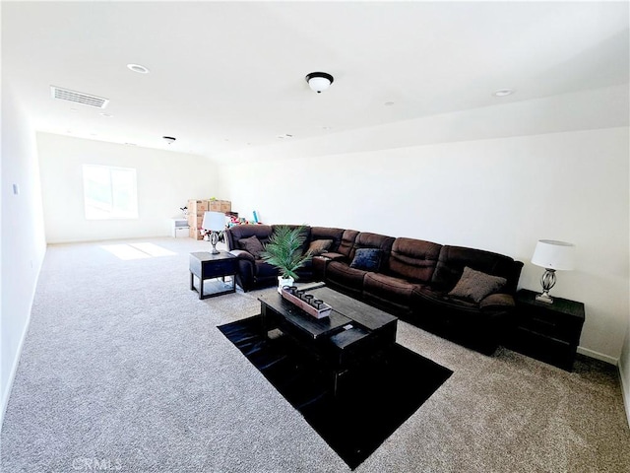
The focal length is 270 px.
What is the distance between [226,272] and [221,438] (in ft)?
8.30

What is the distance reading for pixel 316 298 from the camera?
9.53 feet

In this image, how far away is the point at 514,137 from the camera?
128 inches

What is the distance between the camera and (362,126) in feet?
13.3

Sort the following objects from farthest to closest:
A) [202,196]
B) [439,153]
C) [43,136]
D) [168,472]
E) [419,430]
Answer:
1. [202,196]
2. [43,136]
3. [439,153]
4. [419,430]
5. [168,472]

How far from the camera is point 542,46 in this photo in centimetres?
183

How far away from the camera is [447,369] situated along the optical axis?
2.51 m

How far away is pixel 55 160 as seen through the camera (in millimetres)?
6480

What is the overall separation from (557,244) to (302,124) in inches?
136

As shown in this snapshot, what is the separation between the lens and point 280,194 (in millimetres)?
6754

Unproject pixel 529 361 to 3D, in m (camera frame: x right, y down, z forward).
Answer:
(2.13, 1.24, 2.70)

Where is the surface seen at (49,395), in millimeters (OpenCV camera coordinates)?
(-1932, 1158, 1973)

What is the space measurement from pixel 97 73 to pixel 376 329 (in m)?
3.59

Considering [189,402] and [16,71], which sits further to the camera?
[16,71]

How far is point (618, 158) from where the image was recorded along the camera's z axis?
266cm

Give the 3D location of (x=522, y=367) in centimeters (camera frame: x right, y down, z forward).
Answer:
(199, 125, 260)

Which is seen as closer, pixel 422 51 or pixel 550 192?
pixel 422 51

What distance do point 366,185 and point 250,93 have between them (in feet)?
8.57

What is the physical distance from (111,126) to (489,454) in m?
6.80

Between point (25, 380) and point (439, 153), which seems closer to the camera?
point (25, 380)

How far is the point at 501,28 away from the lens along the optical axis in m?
1.67

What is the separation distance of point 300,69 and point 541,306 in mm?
3241

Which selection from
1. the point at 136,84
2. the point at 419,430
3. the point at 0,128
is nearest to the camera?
the point at 419,430
